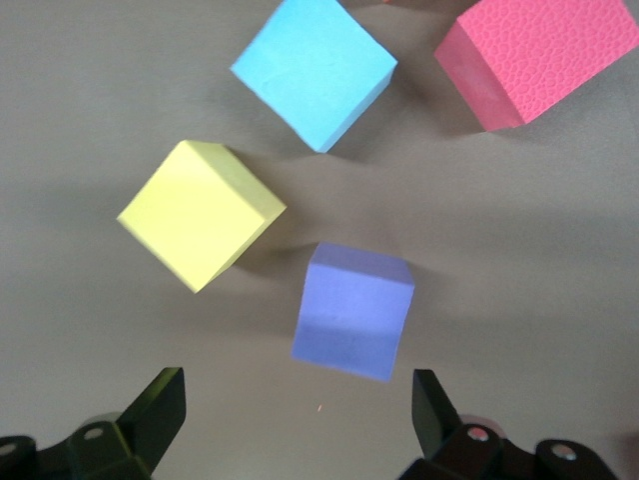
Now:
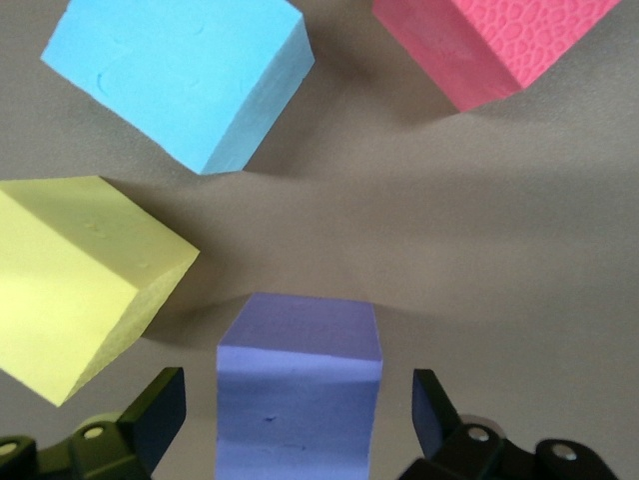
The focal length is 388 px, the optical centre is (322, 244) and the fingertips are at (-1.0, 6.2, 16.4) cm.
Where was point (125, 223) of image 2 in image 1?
[246, 178]
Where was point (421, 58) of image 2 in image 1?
[464, 92]
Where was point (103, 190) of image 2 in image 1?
[229, 154]
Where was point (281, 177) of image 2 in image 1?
[352, 161]
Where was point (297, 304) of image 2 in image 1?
[352, 252]
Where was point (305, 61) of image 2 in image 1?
[385, 84]
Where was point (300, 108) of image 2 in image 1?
[373, 114]
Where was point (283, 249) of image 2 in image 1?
[345, 213]
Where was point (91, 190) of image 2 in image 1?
[224, 153]
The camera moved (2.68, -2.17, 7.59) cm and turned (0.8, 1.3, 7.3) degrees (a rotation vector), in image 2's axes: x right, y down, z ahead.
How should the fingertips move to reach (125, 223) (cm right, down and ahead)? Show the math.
Same point in image 1: (246, 178)
Lens distortion: small
Without the rotation = (246, 178) rotated by (-0.8, -1.3, -7.3) degrees = (230, 194)
Parallax in x = 230 − 125 = 105 px
Pixels from centre = 230 − 322 = -92 px
Depth = (focal length × move right − pixels from centre × move ahead) ÷ parallax = (388 × 2.68 − (-92) × 7.59) ÷ 105 = (1039.84 − (-698.28)) ÷ 105 = 1738.12 ÷ 105 = 16.6 cm
Right of the camera = (x − centre x) × depth ÷ focal length = (125 − 322) × 16.6 ÷ 388 = -8.4 cm
Down from the camera = (y − centre y) × depth ÷ focal length = (223 − 244) × 16.6 ÷ 388 = -0.9 cm
Offset = (right, down, depth) − fingertips = (-8.4, -0.9, 16.6) − (-1.0, 6.2, 16.4) = (-7.4, -7.1, 0.2) cm
Would the fingertips close on that exact spot? no
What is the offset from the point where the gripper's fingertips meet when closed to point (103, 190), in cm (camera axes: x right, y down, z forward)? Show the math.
Same point in image 1: (229, 154)
Lens distortion: small
Without the rotation = (229, 154) rotated by (-0.8, -1.3, -7.3) degrees = (210, 172)
Parallax in x = 210 − 103 = 107 px
Pixels from centre = 210 − 322 = -112 px
Depth = (focal length × move right − pixels from centre × move ahead) ÷ parallax = (388 × 2.68 − (-112) × 7.59) ÷ 107 = (1039.84 − (-850.08)) ÷ 107 = 1889.92 ÷ 107 = 17.7 cm
Right of the camera = (x − centre x) × depth ÷ focal length = (103 − 322) × 17.7 ÷ 388 = -10.0 cm
Down from the camera = (y − centre y) × depth ÷ focal length = (190 − 244) × 17.7 ÷ 388 = -2.5 cm
Offset = (right, down, depth) − fingertips = (-10.0, -2.5, 17.7) − (-1.0, 6.2, 16.4) = (-9.0, -8.7, 1.3) cm
Would the fingertips close on that exact spot? no
